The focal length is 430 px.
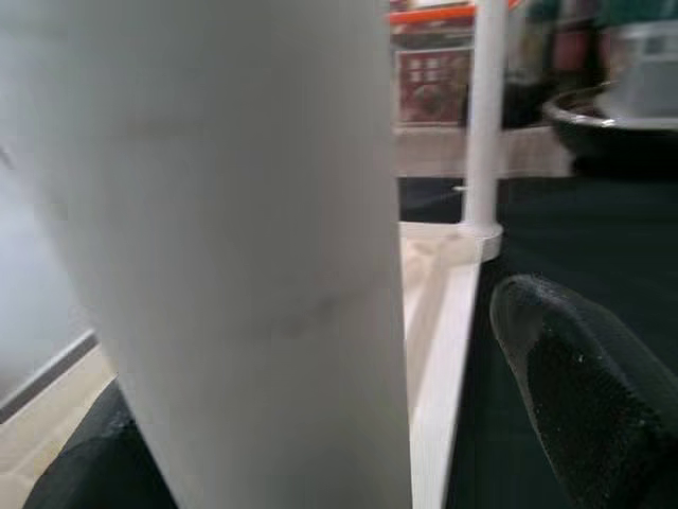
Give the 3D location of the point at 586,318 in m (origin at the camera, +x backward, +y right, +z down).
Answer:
(-0.071, 0.040, 0.011)

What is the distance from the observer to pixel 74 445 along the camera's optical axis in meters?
0.06

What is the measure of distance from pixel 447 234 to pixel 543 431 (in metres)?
0.47

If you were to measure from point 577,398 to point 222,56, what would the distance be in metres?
0.07

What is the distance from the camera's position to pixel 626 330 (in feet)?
0.23

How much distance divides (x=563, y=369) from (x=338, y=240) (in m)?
0.04

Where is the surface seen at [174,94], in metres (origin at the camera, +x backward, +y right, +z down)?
(-0.048, -0.019, -0.018)

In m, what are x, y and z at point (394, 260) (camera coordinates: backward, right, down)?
(-0.071, 0.009, 0.002)

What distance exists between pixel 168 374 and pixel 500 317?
0.231 feet

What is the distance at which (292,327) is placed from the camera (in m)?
0.06

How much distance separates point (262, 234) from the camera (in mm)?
56

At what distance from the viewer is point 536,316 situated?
0.261ft

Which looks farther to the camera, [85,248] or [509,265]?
[509,265]

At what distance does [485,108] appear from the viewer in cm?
45.8

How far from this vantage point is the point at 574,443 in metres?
0.07

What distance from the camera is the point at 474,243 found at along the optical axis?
1.690ft

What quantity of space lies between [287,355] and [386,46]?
0.05m

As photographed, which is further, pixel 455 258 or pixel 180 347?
pixel 455 258

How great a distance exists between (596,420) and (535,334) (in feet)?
0.06

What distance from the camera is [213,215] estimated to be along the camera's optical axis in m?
0.05

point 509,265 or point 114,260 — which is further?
point 509,265
